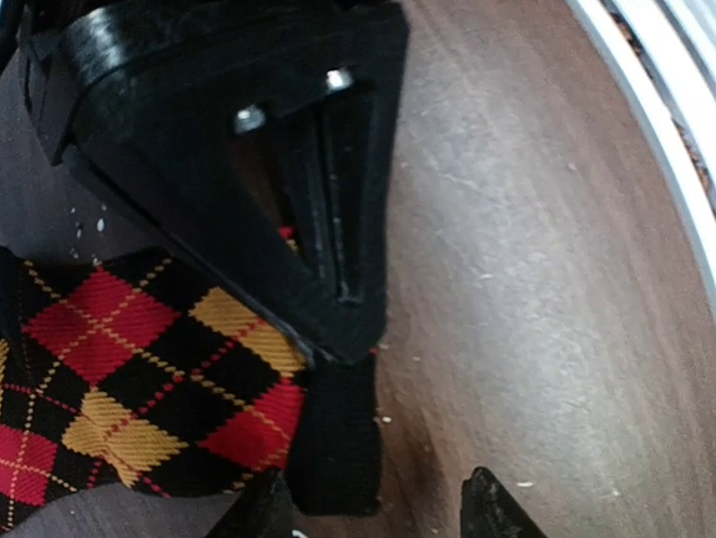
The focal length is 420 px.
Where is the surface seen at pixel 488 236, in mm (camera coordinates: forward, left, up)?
(117, -38, 9)

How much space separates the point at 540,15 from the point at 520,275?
96mm

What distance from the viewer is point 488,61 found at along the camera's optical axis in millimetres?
123

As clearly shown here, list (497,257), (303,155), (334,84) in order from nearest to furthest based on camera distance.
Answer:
(334,84) → (303,155) → (497,257)

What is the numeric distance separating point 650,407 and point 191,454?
0.461 ft

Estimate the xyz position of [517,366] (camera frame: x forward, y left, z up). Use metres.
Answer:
(0.113, -0.046, -0.028)

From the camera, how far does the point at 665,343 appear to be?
0.109m

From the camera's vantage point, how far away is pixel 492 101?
0.121 metres

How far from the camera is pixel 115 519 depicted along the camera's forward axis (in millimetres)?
118

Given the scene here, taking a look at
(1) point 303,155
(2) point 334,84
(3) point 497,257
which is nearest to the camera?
(2) point 334,84

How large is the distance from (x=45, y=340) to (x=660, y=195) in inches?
8.32

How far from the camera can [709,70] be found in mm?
114

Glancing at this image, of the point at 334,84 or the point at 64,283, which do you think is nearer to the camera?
the point at 334,84

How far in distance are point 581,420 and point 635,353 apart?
2.7 centimetres

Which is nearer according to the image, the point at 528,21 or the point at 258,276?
the point at 258,276

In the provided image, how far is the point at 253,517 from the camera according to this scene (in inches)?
2.72

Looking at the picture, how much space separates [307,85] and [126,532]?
156 mm

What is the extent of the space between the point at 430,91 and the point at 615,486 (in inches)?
5.55

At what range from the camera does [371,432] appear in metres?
0.101

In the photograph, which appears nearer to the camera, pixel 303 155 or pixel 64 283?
pixel 303 155

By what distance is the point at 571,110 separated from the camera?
11.9 cm

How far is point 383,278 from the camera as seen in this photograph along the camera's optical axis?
10.0cm

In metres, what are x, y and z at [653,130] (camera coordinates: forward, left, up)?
(0.116, -0.102, 0.048)
